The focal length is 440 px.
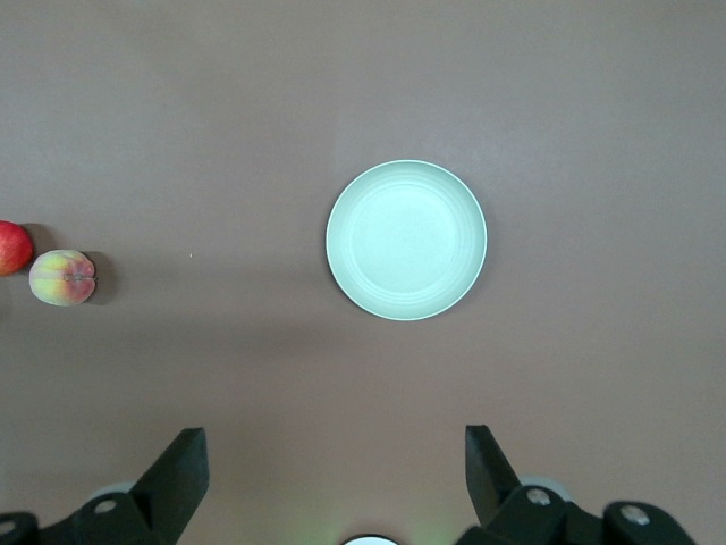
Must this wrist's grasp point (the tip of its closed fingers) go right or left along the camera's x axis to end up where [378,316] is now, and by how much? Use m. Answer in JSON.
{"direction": "right", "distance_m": 0.029}

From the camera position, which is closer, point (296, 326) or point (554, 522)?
point (554, 522)

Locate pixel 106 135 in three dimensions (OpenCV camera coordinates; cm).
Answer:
(-37.1, -19.8, 62.1)

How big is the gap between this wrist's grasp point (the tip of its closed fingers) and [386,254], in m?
0.475

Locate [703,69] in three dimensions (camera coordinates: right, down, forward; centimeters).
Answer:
(45.4, -27.4, 58.5)

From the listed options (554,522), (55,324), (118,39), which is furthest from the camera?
(55,324)

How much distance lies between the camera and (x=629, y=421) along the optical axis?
26.15 inches

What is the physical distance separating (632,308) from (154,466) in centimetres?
68.3

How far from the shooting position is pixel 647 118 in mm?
596

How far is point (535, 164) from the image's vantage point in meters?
0.610

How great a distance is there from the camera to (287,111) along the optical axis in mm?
609

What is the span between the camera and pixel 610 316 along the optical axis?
25.19 inches

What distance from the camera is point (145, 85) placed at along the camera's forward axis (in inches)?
23.99

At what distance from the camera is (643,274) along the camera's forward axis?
2.063 feet

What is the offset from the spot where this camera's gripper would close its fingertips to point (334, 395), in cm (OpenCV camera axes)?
(-3.8, 12.6, 50.8)

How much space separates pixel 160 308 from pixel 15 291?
0.739ft

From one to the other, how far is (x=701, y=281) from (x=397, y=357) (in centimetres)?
45.3

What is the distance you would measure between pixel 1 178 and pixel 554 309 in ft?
2.721

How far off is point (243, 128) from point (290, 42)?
0.437 ft

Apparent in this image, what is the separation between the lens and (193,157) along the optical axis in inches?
24.51

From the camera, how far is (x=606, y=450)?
26.48 inches

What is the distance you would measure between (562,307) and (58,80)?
0.788 metres

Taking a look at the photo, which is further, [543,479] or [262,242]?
[543,479]

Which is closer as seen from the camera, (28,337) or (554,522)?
(554,522)

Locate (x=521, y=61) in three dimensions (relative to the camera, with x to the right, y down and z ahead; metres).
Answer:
(0.210, -0.288, 0.590)

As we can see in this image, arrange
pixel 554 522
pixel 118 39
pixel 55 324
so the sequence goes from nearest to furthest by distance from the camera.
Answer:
1. pixel 554 522
2. pixel 118 39
3. pixel 55 324

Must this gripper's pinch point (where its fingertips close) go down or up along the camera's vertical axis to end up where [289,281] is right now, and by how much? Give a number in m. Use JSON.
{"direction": "up", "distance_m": 0.050}
